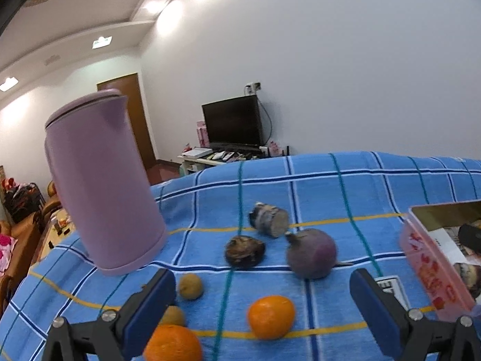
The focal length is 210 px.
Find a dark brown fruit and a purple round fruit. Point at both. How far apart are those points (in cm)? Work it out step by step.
Dark brown fruit: at (245, 252), depth ≈ 21.9 cm
Purple round fruit: at (311, 253), depth ≈ 18.4 cm
Offset across the image ≈ 6.2 cm
Depth offset = 21.9 - 18.4 = 3.5 cm
Total distance = √(offset across the image² + depth offset²) = √(6.2² + 3.5²) = 7.1 cm
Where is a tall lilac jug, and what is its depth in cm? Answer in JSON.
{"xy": [102, 185], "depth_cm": 19.3}
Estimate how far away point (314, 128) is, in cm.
143.8
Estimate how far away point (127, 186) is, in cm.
22.2
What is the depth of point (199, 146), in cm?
262.3
